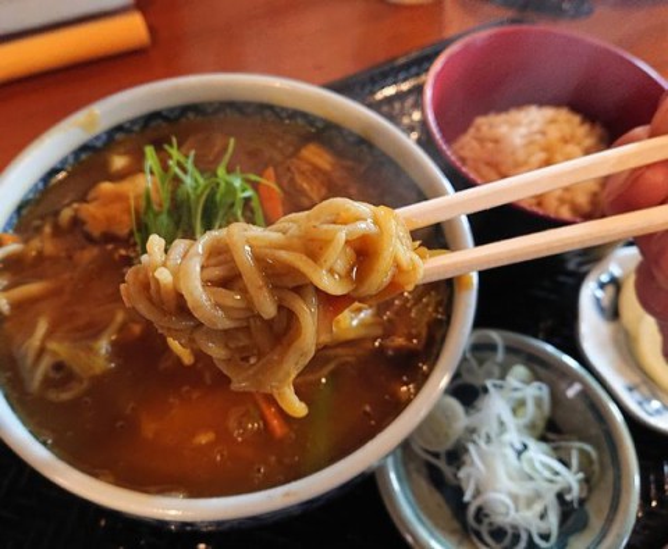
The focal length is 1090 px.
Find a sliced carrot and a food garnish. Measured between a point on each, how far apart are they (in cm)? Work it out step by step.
Sliced carrot: pixel (270, 196), depth ≈ 47.3 cm
Food garnish: pixel (194, 196), depth ≈ 44.9 cm
Gap in the image plane ≈ 3.0 cm
Depth gap = 47.3 − 44.9 = 2.4 cm
Straight-line distance = √(gap in the image plane² + depth gap²) = √(3.0² + 2.4²) = 3.8 cm
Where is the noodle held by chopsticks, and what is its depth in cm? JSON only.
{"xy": [272, 288], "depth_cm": 35.9}
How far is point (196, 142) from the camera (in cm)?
48.3
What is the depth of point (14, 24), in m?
0.554
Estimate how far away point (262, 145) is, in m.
0.486
